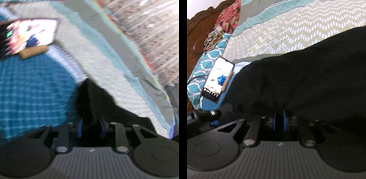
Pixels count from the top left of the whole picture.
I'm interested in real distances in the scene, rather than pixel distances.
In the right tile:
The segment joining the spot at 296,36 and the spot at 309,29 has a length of 3.2 centimetres.
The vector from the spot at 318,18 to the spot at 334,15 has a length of 4.1 centimetres.
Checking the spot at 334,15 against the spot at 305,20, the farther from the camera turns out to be the spot at 305,20.
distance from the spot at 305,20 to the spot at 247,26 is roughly 44.7 centimetres
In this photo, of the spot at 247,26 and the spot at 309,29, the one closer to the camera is the spot at 309,29.
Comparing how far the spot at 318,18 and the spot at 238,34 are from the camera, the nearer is the spot at 318,18.
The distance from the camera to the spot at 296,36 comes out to 19.1 centimetres.
